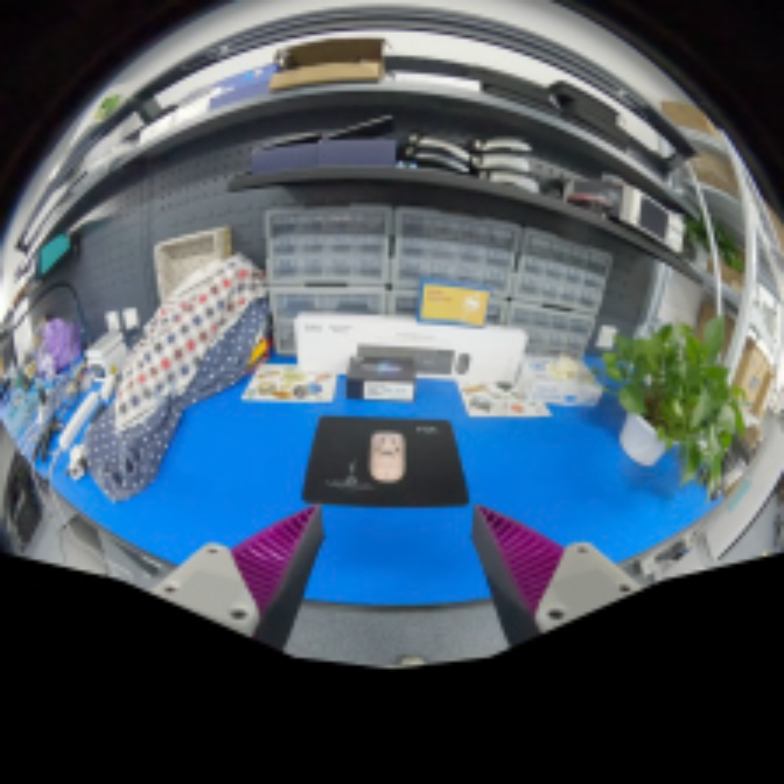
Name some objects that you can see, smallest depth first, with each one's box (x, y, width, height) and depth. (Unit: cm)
black mouse pad: [304, 416, 165, 92]; 50.4 cm
pink computer mouse: [371, 430, 35, 53]; 53.1 cm
polka dot cloth: [116, 256, 150, 174]; 58.3 cm
clear plastic container: [392, 206, 130, 92]; 61.8 cm
clear plastic container: [266, 206, 126, 81]; 61.9 cm
yellow box: [416, 280, 74, 46]; 62.6 cm
small black box: [346, 357, 70, 45]; 63.9 cm
clear plastic container: [511, 228, 101, 87]; 63.9 cm
cardboard box: [294, 312, 234, 73]; 68.2 cm
illustrated paper card: [242, 364, 94, 38]; 68.7 cm
clear plastic container: [270, 287, 118, 70]; 69.3 cm
clear plastic container: [388, 290, 120, 36]; 69.7 cm
illustrated paper card: [462, 382, 88, 34]; 70.1 cm
clear plastic container: [508, 301, 87, 59]; 73.9 cm

